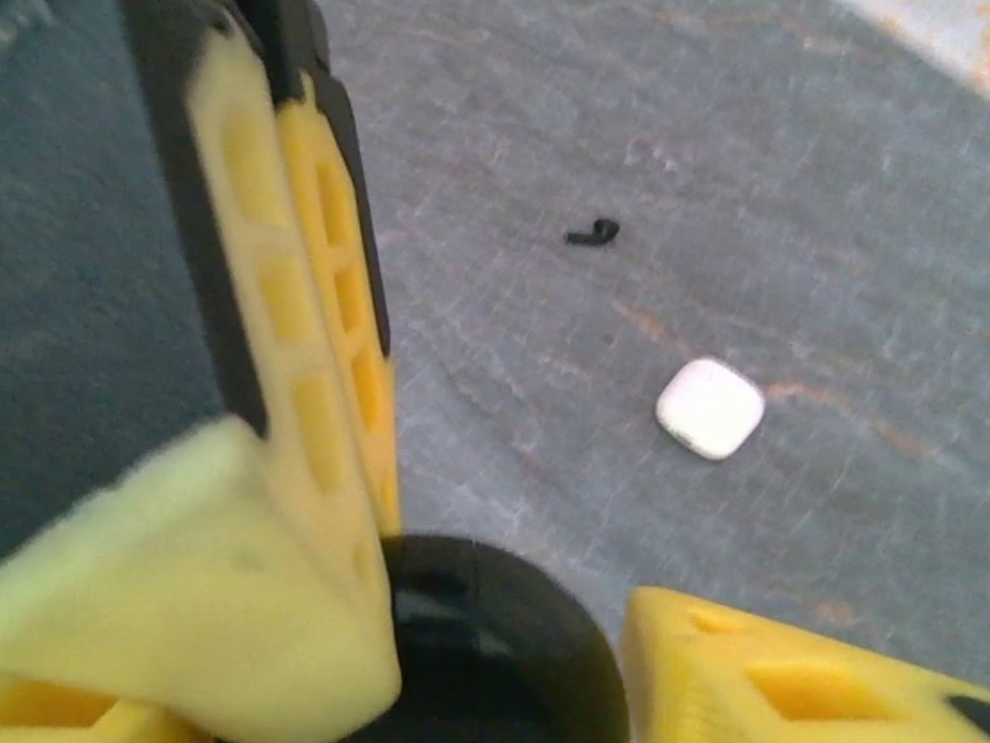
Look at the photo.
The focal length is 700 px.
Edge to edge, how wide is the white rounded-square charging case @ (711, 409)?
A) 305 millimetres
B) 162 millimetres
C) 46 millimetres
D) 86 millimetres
C) 46 millimetres

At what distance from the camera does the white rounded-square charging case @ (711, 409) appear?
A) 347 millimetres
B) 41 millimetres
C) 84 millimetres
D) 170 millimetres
A) 347 millimetres

